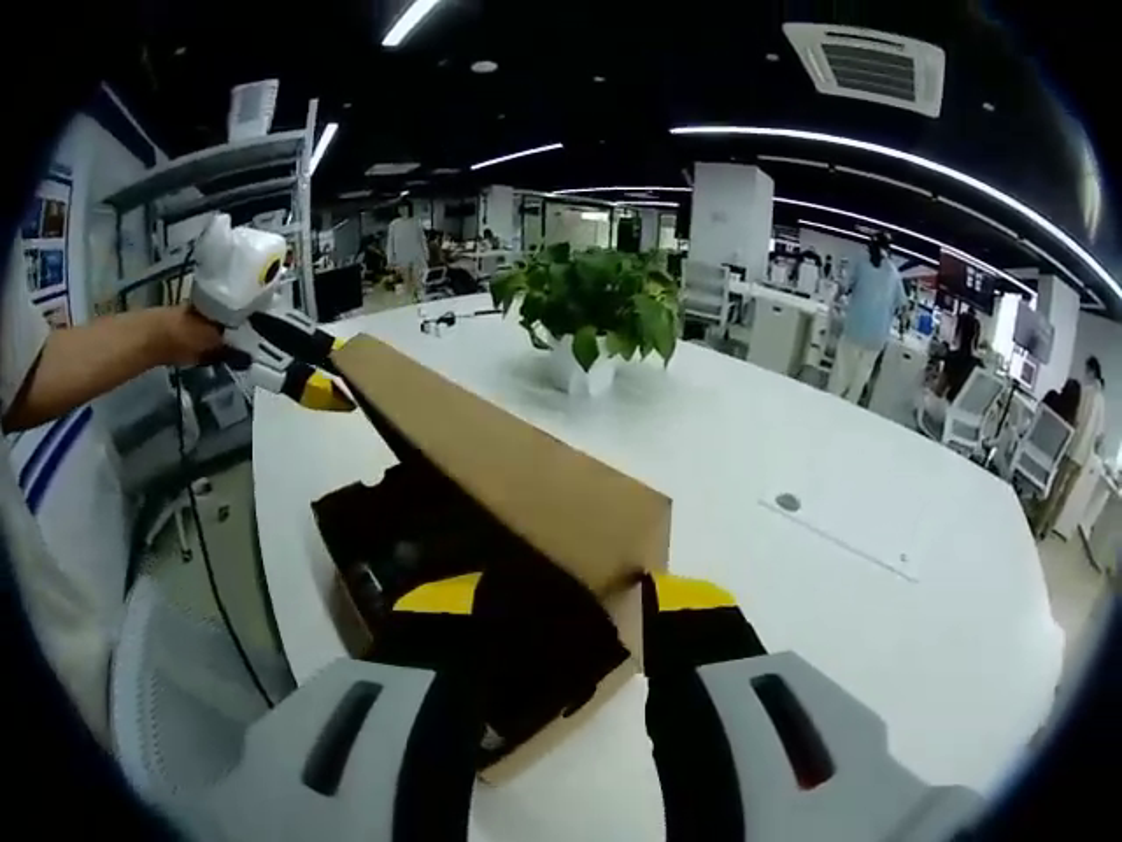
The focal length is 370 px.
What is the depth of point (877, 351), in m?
1.89
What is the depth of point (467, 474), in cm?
13.8
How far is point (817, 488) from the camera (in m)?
0.48
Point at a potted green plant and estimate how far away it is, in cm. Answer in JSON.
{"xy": [598, 300], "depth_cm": 61.7}
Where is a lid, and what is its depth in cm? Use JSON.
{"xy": [509, 467], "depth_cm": 14.1}
